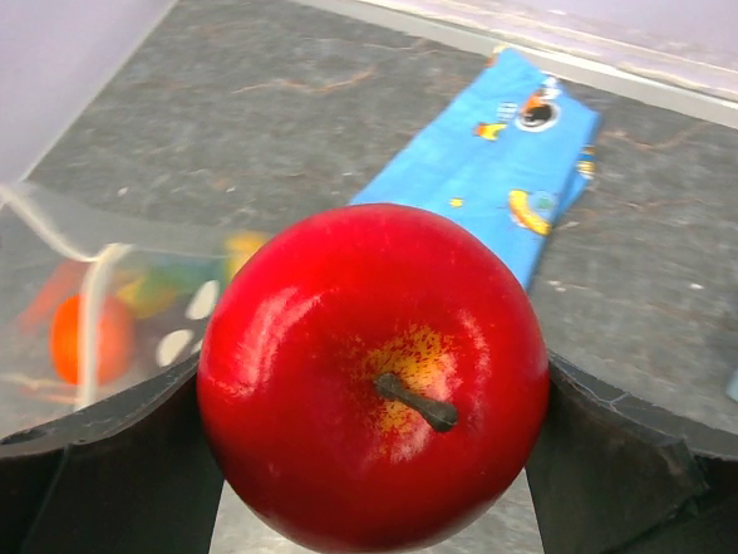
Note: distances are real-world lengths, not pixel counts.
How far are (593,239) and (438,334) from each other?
0.382 metres

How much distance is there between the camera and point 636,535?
0.239 ft

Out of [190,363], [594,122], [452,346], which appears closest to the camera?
[452,346]

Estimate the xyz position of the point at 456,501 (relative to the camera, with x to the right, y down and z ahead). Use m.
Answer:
(0.017, 0.043, 0.092)

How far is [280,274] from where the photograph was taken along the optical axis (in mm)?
95

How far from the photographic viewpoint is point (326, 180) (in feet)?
1.701

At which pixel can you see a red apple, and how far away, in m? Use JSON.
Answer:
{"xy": [373, 374], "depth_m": 0.092}

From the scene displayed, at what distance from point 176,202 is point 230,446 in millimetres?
513

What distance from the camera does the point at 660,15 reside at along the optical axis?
443mm

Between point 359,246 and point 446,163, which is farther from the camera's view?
point 446,163

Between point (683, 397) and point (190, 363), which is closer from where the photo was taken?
point (190, 363)

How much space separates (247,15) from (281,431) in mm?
692

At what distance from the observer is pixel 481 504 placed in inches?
3.80

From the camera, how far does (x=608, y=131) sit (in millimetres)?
462

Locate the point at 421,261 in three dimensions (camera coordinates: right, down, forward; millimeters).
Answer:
(10, -3, 96)

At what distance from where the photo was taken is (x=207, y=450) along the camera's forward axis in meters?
0.115

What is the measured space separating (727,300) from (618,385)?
0.112 metres

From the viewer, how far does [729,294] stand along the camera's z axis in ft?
1.250
